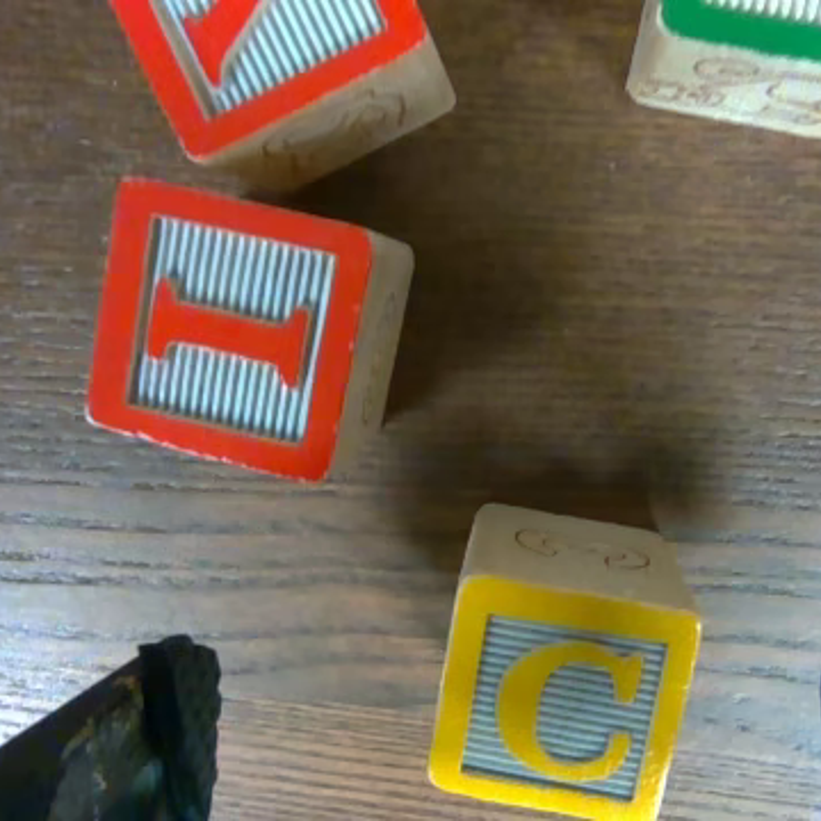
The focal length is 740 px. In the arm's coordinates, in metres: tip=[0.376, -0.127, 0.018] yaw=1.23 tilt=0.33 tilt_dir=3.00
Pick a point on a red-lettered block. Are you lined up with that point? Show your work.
Red-lettered block: pixel (295, 80)
Going straight down, the gripper lands at: (488, 674)
Gap right in the picture ≈ -0.022 m
Gap up in the picture ≈ 0.072 m
Picture right, in the arm's axes = (cos(yaw), sin(yaw)) = (cos(1.23), sin(1.23)) = (0.334, 0.942)
Picture up, in the arm's axes = (-sin(yaw), cos(yaw)) = (-0.942, 0.334)
Move = gap right * picture right + gap up * picture up = -0.022 * (0.334, 0.942) + 0.072 * (-0.942, 0.334) = (-0.075, 0.003) m
Target = tip + move = (0.376, -0.127) + (-0.075, 0.003) = (0.301, -0.124) m
Length of the move = sqrt((-0.075)^2 + 0.003^2) = 0.075 m
Lined up (within 0.02 m)? 0.075 >= 0.02, so no
